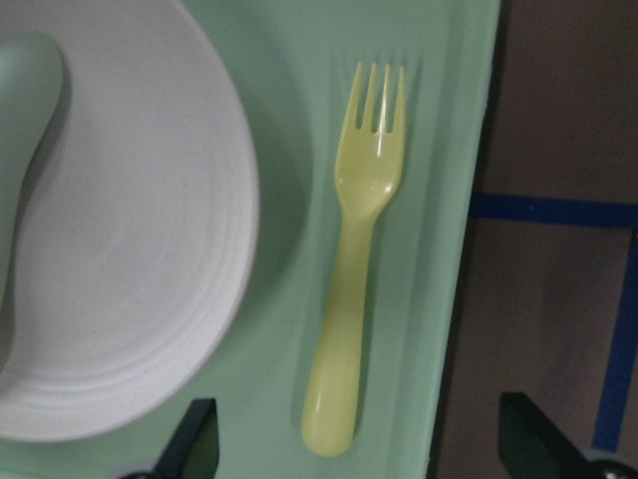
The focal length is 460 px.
Q: Tell me the sideways offset of the plate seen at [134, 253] relative to the end effector.
A: 92 mm to the left
Q: In gripper-forward terms, how far away is the plate from the tips?
A: 40 mm
